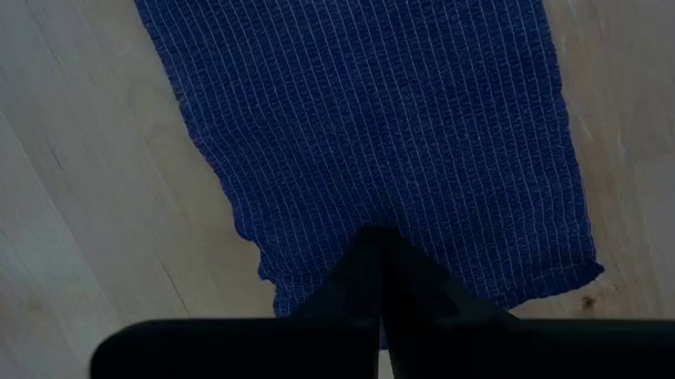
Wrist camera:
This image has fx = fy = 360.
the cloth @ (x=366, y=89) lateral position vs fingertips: 0.6 cm left
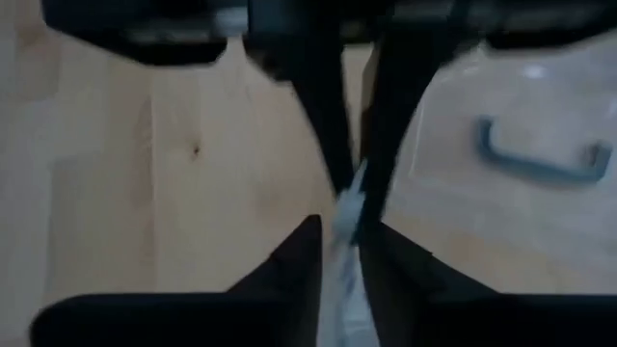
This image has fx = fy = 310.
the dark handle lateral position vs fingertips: 17.6 cm right
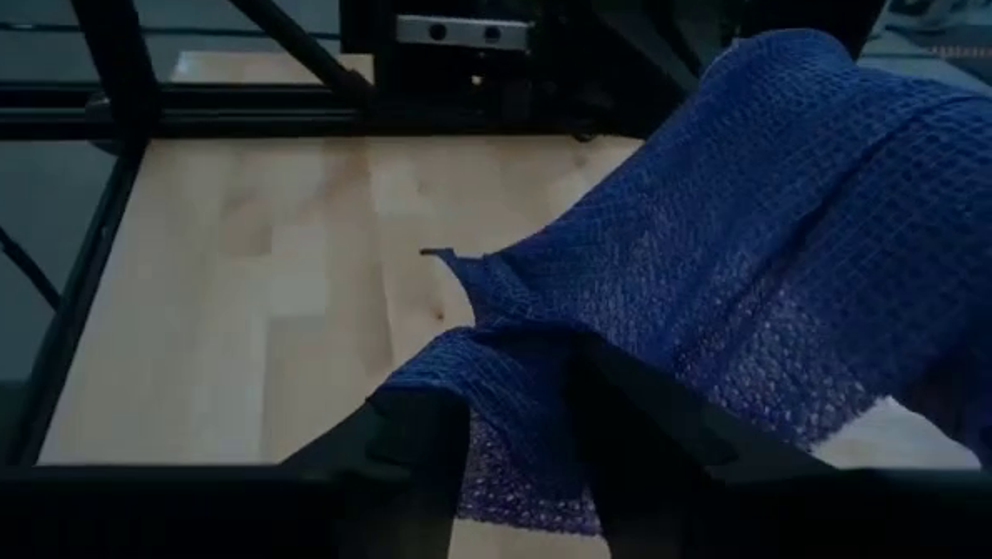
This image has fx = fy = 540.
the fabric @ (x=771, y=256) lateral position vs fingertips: 5.1 cm right
